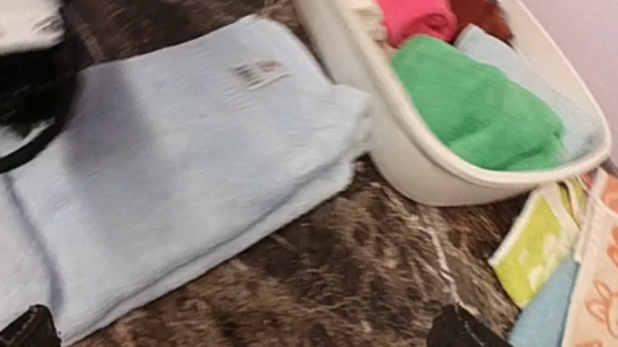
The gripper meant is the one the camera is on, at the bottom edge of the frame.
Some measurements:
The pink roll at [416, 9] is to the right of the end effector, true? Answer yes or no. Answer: yes
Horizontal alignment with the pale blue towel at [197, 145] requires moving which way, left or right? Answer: left
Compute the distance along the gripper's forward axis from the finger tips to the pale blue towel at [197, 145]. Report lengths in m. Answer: approx. 0.188 m
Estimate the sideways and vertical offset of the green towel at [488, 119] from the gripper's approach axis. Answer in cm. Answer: 17.2 cm to the right, 4.5 cm down
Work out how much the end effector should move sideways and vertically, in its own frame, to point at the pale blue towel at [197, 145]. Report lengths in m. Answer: 0.030 m to the left, 0.059 m down
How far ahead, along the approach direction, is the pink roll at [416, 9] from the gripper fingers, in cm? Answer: approx. 33.4 cm
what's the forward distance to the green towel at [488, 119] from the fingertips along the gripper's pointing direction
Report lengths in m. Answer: approx. 0.194 m
